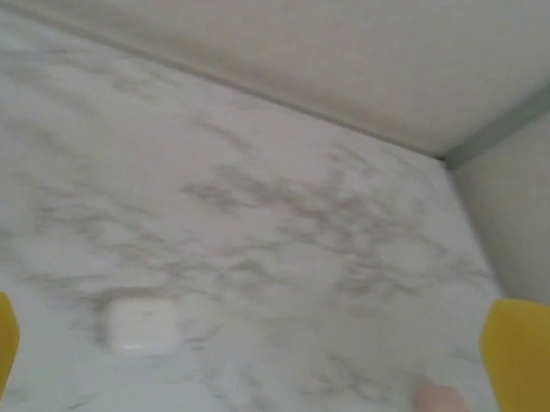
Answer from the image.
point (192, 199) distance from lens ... 45.3 cm.
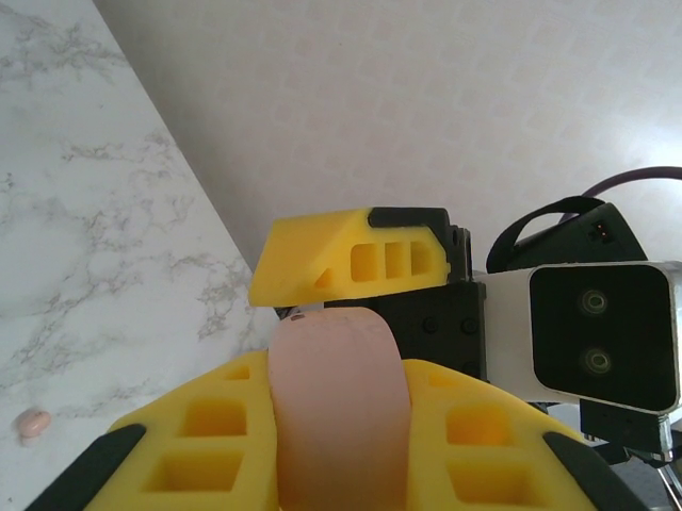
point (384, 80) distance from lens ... 59.9 cm.
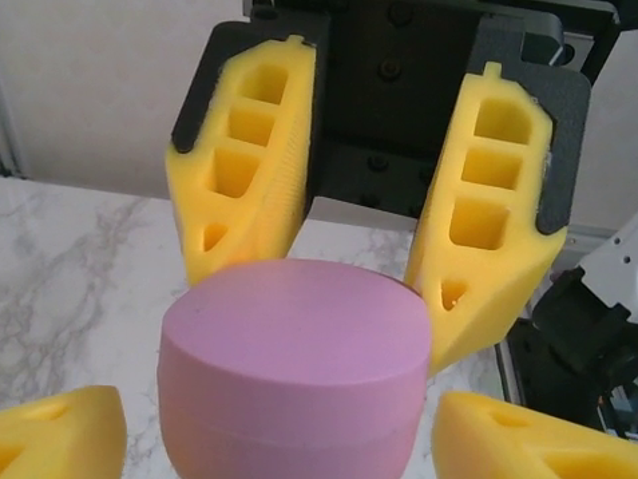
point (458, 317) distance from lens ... 9.6 cm.
